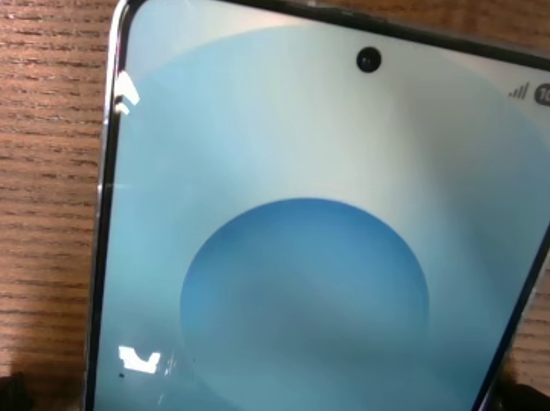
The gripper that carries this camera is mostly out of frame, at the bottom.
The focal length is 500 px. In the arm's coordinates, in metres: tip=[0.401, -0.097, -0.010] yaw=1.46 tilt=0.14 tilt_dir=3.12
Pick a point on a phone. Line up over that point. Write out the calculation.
Phone: pixel (348, 152)
Where the gripper would land: (263, 407)
Offset right in the picture ≈ 0.014 m
Offset up in the picture ≈ 0.050 m
Picture right, in the arm's axes = (cos(yaw), sin(yaw)) = (cos(1.46), sin(1.46)) = (0.111, 0.994)
Picture up, in the arm's axes = (-sin(yaw), cos(yaw)) = (-0.994, 0.111)
Move = offset right × picture right + offset up × picture up = 0.014 × (0.111, 0.994) + 0.050 × (-0.994, 0.111) = (-0.048, 0.019) m
Goal = tip + move = (0.401, -0.097) + (-0.048, 0.019) = (0.353, -0.078) m
Length of the move = √((-0.048)² + 0.019²) = 0.052 m
Lined up already (within 0.02 m)? 0.052 ≥ 0.02, so no
